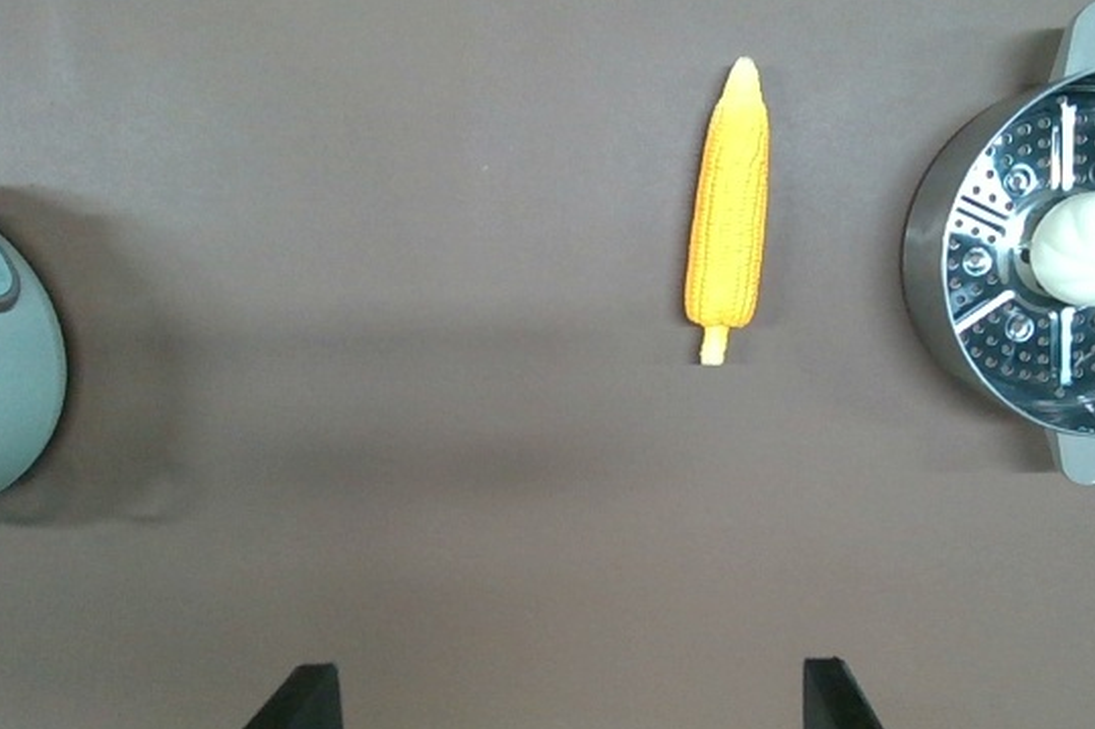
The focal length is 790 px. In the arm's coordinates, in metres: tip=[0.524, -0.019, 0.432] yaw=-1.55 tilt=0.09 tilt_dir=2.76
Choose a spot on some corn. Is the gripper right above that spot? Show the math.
Corn: pixel (728, 236)
Going straight down, the gripper lands at: (625, 354)
Gap right in the image ≈ 0.071 m
Gap up in the image ≈ 0.086 m
Image right, in the arm's axes = (cos(yaw), sin(yaw)) = (cos(-1.55), sin(-1.55)) = (0.021, -1.000)
Image up, in the arm's axes = (-sin(yaw), cos(yaw)) = (1.000, 0.021)
Move = gap right × image right + gap up × image up = 0.071 × (0.021, -1.000) + 0.086 × (1.000, 0.021) = (0.087, -0.069) m
Target = tip + move = (0.524, -0.019) + (0.087, -0.069) = (0.611, -0.088) m
Length of the move = √(0.087² + (-0.069)²) = 0.111 m
Lined up (within 0.02 m)? 0.111 ≥ 0.02, so no
